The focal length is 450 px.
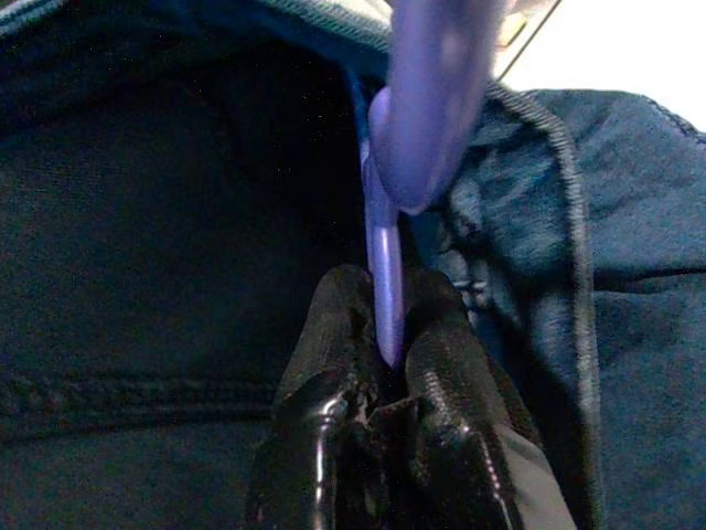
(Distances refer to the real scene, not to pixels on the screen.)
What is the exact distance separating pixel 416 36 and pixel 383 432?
0.053 m

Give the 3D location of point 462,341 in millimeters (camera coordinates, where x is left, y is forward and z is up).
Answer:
(-17, 66, -13)

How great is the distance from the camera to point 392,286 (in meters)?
0.072

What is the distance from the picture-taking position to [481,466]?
5.2 centimetres

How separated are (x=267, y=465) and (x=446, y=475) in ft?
0.073

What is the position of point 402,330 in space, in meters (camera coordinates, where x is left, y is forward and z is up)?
(-0.008, 0.071, -0.012)

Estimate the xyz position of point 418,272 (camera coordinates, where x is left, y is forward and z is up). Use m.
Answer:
(-0.012, 0.083, -0.003)

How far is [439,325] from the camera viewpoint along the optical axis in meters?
0.069

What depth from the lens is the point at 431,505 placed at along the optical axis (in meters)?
0.057

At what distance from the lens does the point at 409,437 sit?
0.059m

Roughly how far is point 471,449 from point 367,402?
0.014m

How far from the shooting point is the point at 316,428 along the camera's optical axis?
5.5 centimetres

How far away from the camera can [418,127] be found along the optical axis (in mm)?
68

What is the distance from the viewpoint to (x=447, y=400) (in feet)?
0.190

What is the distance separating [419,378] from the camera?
6.3 cm

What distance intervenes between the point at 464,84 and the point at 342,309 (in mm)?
38
